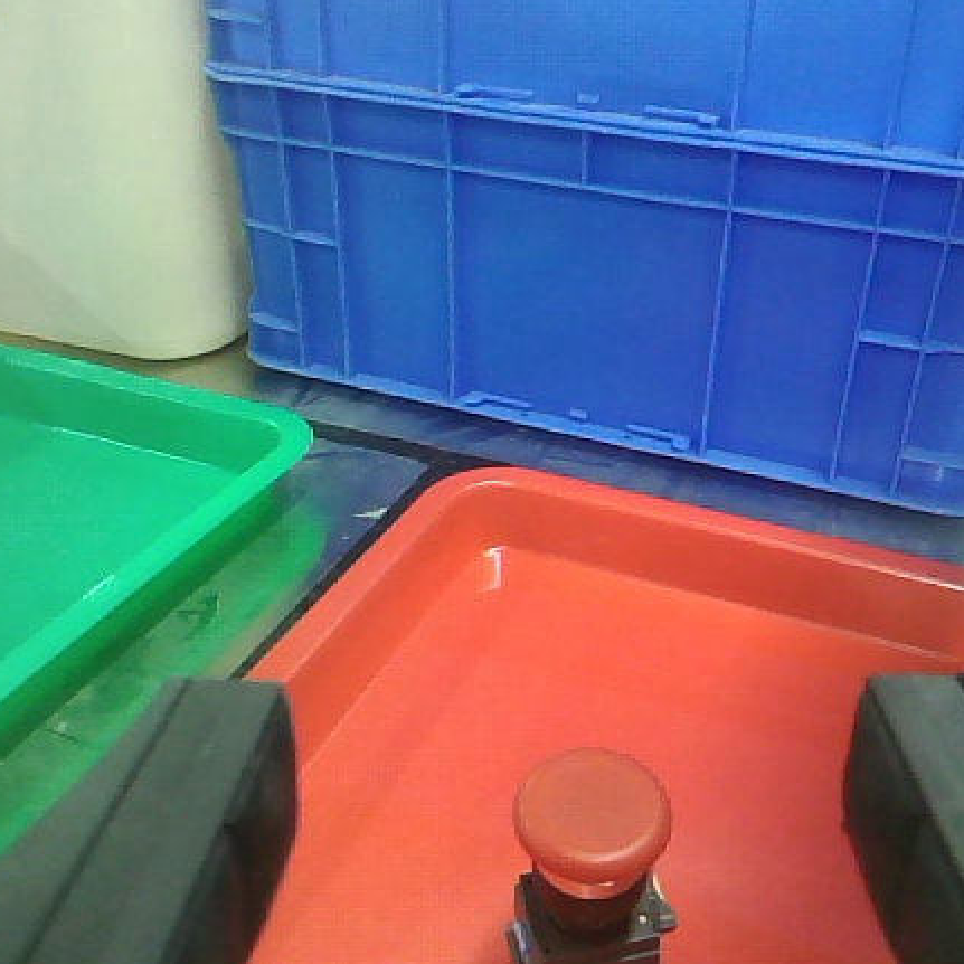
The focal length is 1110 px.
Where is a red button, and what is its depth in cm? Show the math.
Location: (589, 810)
Edge pixels: (537, 766), (645, 873)
Apparent span = √((645 − 537)² + (873 − 766)²) = 152 px
Actual span ≈ 3.7 cm
Distance from the camera = focal length × actual span / apparent span = 1110 × 3.7 / 152 = 27.0 cm
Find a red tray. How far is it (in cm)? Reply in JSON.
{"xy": [533, 618], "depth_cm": 44.8}
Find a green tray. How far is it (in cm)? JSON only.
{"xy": [48, 490], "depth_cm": 52.2}
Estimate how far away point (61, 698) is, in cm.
39.8
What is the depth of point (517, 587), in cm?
46.7
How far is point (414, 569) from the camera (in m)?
0.445
